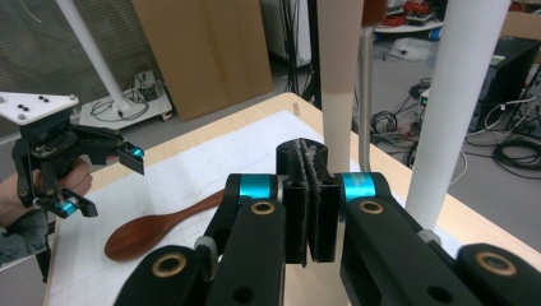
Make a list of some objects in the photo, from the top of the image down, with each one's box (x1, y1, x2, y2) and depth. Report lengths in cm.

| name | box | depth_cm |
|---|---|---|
| cardboard box | [133, 0, 273, 121] | 182.3 |
| white pole | [406, 0, 510, 229] | 10.4 |
| white pole | [56, 0, 130, 112] | 178.4 |
| black computer tower | [468, 37, 541, 131] | 129.5 |
| brown wooden spoon | [105, 190, 223, 261] | 42.7 |

